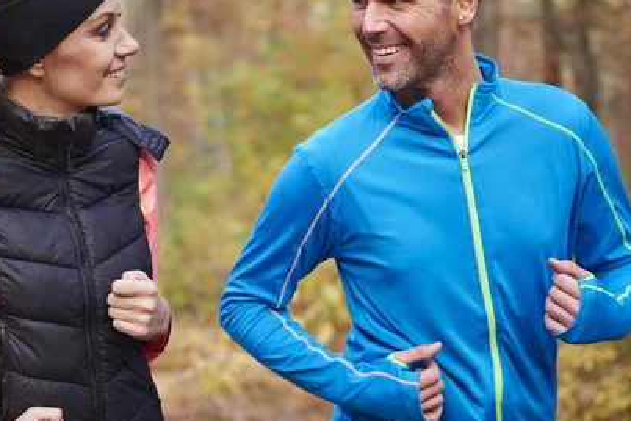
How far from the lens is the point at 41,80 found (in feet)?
10.2

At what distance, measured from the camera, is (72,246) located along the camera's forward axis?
2.93 m

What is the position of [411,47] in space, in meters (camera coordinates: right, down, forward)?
(0.30, -0.51, 3.24)

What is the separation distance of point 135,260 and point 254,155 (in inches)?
376

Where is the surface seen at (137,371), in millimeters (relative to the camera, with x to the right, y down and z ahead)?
(-542, 489, 3075)

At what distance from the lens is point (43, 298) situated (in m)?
2.86

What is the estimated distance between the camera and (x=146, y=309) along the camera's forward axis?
9.48 ft

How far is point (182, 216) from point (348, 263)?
612 inches

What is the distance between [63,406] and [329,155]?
1.12 metres

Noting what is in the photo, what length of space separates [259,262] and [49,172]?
2.37ft

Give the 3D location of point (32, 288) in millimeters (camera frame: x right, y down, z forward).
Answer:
(-797, 220, 2851)

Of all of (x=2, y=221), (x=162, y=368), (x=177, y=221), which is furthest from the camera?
(x=177, y=221)

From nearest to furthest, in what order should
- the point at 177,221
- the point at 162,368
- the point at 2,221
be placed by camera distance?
the point at 2,221, the point at 162,368, the point at 177,221

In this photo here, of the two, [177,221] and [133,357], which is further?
[177,221]

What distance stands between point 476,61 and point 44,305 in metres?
1.65

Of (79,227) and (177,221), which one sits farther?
(177,221)

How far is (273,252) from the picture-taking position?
3270 mm

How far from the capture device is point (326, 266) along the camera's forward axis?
30.3 ft

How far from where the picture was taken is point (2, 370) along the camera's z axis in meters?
2.85

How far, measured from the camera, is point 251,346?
3.22 meters

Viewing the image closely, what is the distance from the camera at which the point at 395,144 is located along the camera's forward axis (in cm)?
326

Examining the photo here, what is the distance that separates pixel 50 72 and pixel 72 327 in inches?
30.5
